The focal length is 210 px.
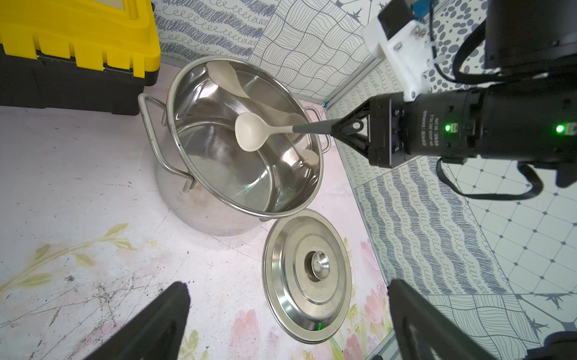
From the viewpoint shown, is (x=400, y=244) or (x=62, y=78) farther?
(x=400, y=244)

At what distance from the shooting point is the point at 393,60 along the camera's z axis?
20.0 cm

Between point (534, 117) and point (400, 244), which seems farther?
point (400, 244)

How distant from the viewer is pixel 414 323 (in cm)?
8.0

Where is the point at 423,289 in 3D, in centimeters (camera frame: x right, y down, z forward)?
(40.4, 30.5, 63.8)

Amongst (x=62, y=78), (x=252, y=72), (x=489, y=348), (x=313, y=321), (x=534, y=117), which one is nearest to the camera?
(x=534, y=117)

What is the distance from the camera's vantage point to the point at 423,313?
0.245 ft

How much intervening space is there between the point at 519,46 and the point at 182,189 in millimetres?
334

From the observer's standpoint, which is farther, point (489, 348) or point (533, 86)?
point (489, 348)

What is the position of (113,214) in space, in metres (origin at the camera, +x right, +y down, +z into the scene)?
(-0.265, 0.048, 0.319)

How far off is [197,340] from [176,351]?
30.4 centimetres

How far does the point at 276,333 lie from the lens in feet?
1.316

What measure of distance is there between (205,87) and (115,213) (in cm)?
23.7

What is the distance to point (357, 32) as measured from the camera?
1.938ft

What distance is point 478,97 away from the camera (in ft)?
0.531

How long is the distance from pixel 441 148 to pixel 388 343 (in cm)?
57.8

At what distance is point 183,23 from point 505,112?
54.3 centimetres

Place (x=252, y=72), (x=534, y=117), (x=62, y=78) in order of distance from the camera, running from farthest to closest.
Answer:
(x=252, y=72)
(x=62, y=78)
(x=534, y=117)

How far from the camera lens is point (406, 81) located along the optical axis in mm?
195

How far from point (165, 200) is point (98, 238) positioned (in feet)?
0.314

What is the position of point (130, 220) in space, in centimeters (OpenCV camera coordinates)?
(-24.7, 5.8, 32.9)

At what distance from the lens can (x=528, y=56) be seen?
13.0cm

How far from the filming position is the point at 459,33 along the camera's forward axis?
0.537 meters
